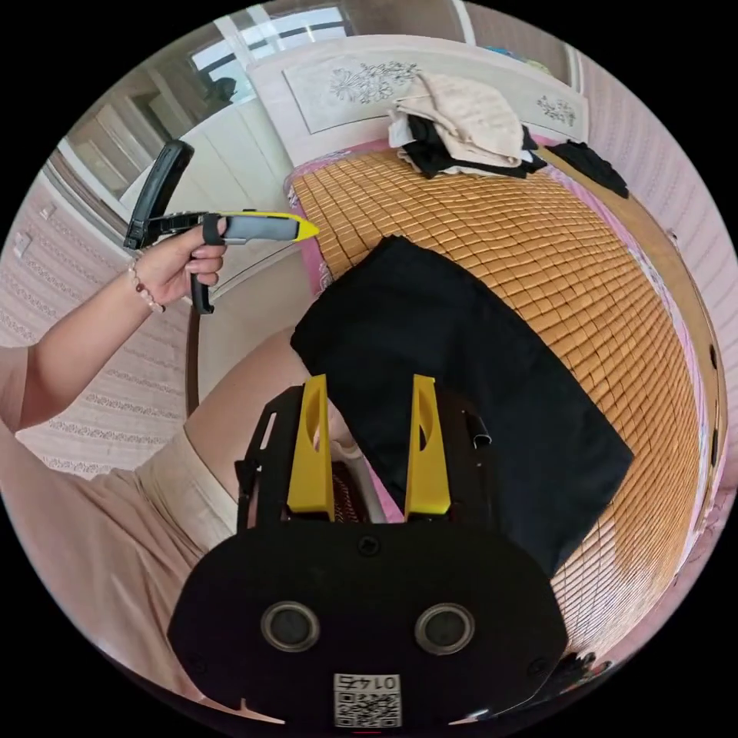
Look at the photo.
Measured from the camera, the point at (423, 483) is 64 mm away.
The point at (413, 533) appears at a camera distance of 46 mm.
Between the point at (447, 357) and the point at (423, 483), the distance is 210 mm.
The camera is separated from the point at (437, 270) by 275 mm.
